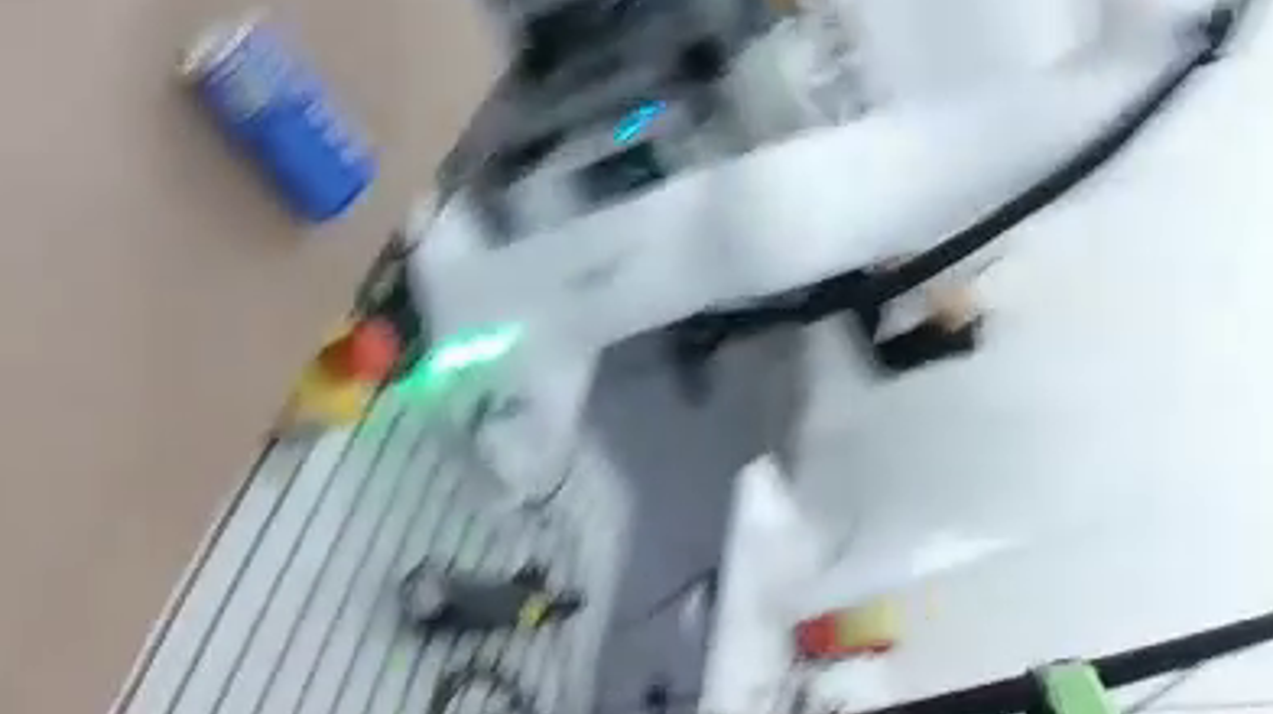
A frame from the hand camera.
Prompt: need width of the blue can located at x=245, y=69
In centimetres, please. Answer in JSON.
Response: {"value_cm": 6.1}

